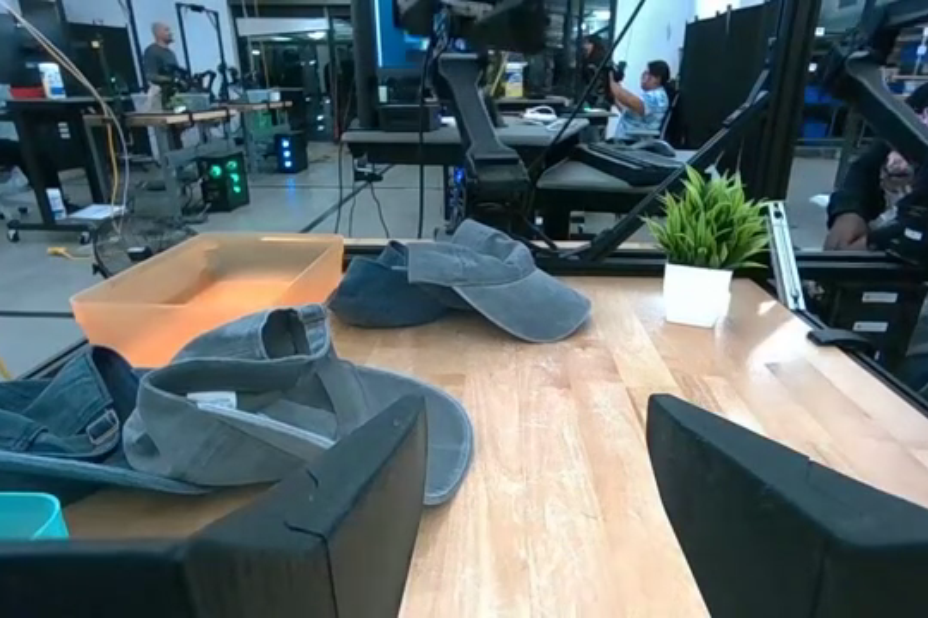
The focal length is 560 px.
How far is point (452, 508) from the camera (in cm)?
34.5
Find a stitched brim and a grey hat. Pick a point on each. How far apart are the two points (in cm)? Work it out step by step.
Stitched brim: at (537, 308), depth ≈ 57.4 cm
Grey hat: at (480, 265), depth ≈ 55.8 cm
Gap across the image ≈ 7.2 cm
Depth gap = 57.4 - 55.8 = 1.6 cm
Straight-line distance = √(gap across the image² + depth gap²) = √(7.2² + 1.6²) = 7.4 cm
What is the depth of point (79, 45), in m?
3.746
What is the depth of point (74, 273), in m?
3.320
